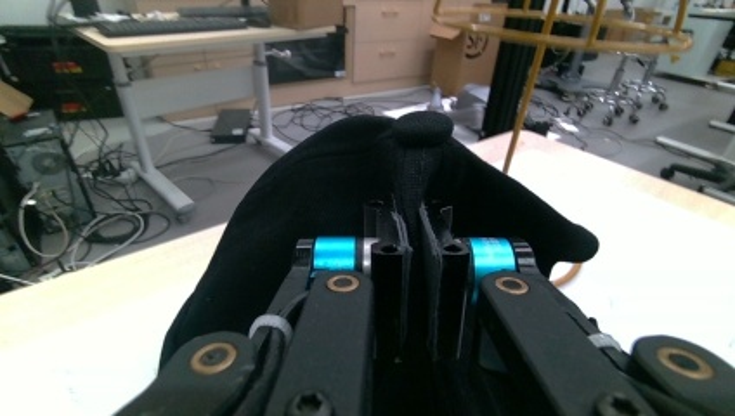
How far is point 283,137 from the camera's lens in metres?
2.132

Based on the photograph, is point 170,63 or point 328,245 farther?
point 170,63

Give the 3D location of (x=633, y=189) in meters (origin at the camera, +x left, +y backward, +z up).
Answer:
(-0.313, -0.435, 0.020)

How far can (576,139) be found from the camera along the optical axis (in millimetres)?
2320

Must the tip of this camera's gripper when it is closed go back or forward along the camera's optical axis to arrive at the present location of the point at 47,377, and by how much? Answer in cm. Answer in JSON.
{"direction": "forward", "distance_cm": 9.1}

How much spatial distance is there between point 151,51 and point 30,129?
1.800ft

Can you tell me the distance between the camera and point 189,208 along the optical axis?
1398 millimetres

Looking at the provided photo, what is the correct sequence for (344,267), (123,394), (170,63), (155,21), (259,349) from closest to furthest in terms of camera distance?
(259,349), (344,267), (123,394), (155,21), (170,63)

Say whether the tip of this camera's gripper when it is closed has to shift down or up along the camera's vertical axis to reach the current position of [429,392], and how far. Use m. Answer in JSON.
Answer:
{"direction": "down", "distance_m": 0.039}

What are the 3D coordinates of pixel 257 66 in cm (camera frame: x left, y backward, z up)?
(49.9, -172.2, 64.6)

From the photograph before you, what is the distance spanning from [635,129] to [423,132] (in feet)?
10.089

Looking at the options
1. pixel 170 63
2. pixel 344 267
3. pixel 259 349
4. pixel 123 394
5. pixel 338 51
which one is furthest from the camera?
pixel 338 51

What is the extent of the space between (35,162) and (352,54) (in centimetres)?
200.9

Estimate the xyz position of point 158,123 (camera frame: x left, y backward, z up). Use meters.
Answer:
(1.229, -2.214, 0.493)

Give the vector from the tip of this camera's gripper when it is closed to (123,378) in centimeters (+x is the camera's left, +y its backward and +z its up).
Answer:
(14.3, -9.1, -8.8)

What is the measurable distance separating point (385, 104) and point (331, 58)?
50.3 centimetres

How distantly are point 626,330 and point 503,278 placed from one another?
24.4 cm

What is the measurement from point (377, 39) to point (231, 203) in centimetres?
179.3

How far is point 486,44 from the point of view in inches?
106.35

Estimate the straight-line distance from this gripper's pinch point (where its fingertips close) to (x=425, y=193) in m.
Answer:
0.013

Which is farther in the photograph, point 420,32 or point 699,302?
point 420,32

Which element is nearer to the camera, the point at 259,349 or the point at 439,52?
the point at 259,349

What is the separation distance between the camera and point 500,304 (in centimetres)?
6.6

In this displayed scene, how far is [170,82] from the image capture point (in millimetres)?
1512

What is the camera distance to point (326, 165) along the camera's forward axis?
0.116 metres

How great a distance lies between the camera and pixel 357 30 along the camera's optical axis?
102.44 inches

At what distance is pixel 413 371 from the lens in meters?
0.092
